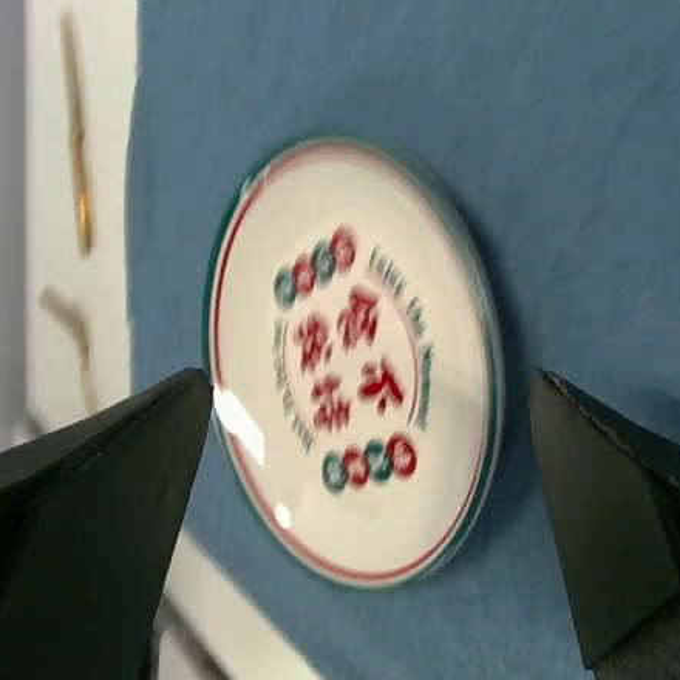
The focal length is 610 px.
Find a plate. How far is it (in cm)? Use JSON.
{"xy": [354, 363], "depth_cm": 27.6}
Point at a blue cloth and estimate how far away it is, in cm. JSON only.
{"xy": [649, 119], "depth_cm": 17.5}
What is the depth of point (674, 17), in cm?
16.8
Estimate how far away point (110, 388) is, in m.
0.52
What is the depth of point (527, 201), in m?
0.21
